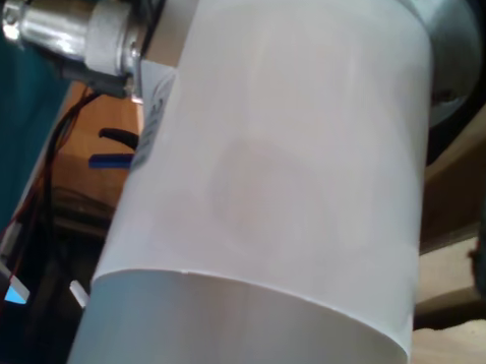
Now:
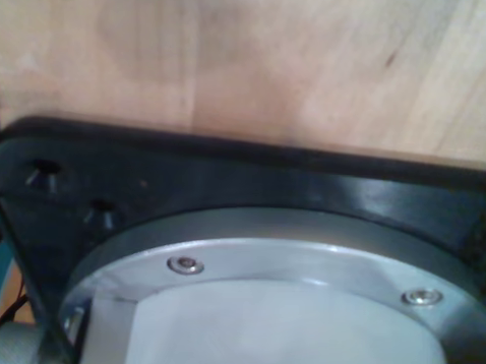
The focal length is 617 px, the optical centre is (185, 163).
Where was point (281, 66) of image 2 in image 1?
out of view
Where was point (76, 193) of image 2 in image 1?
out of view
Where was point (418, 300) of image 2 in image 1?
out of view
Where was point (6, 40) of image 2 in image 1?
out of view
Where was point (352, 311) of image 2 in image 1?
out of view
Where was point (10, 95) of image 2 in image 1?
out of view
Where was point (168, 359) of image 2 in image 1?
[226, 9]
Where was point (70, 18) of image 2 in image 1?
out of view
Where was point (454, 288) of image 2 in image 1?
out of view
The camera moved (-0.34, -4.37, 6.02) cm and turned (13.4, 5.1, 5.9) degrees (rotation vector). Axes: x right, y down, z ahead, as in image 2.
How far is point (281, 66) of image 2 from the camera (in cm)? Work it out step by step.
In image 1: out of view, so can't triangulate
Depth: about 11.5 cm
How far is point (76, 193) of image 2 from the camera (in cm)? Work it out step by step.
In image 1: out of view, so can't triangulate
Depth: about 14.2 cm
